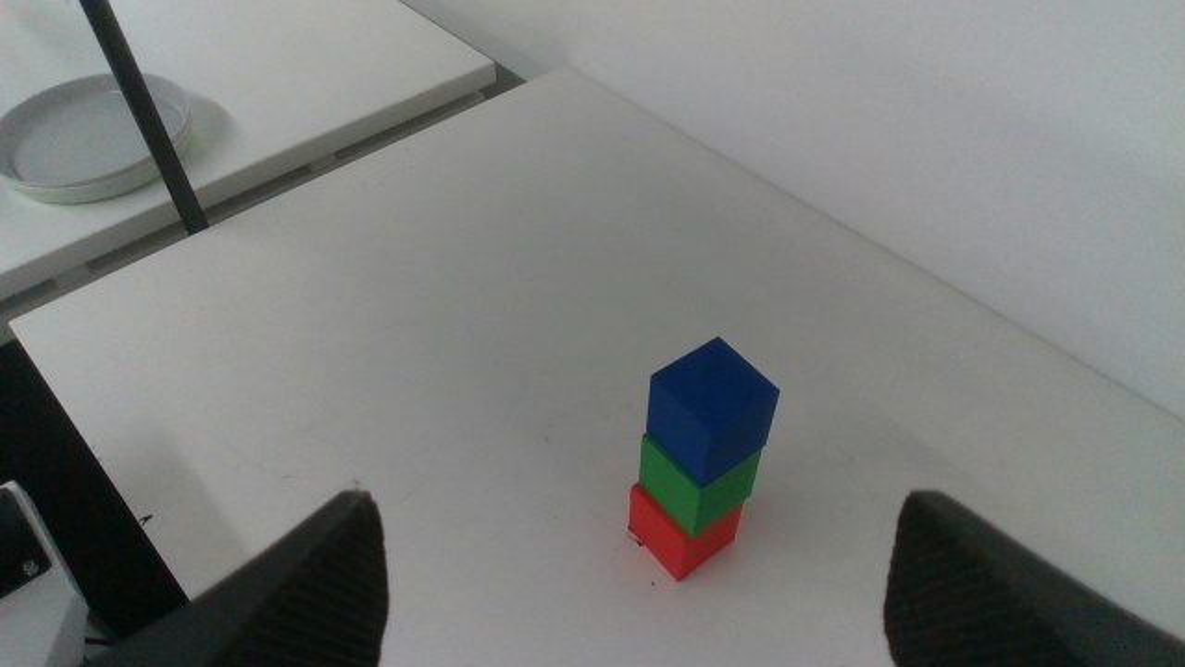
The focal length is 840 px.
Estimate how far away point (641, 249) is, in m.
0.732
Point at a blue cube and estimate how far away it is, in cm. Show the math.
Location: (713, 399)
Edge pixels: (670, 364), (752, 453)
Apparent span = √((752 − 670)² + (453 − 364)²) = 121 px
True span ≈ 6.8 cm
Distance = focal length × true span / apparent span = 840 × 6.8 / 121 = 47.2 cm
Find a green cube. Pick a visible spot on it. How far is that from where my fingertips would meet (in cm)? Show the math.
Where the fingertips would meet: pixel (639, 555), depth ≈ 11.9 cm
Green cube: pixel (693, 503), depth ≈ 46.8 cm
Forward = object depth − fingertip depth = 46.8 − 11.9 = 34.9 cm
Right of the fingertips ≈ 4.9 cm
Down from the fingertips ≈ 6.4 cm
Distance = √(forward² + right² + down²) = √(34.9² + 4.9² + 6.4²) = 35.8 cm
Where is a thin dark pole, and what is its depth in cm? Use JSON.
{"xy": [171, 163], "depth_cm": 69.6}
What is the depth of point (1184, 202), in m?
0.543
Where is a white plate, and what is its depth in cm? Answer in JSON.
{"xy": [76, 158], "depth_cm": 79.5}
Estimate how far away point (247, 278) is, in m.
0.708
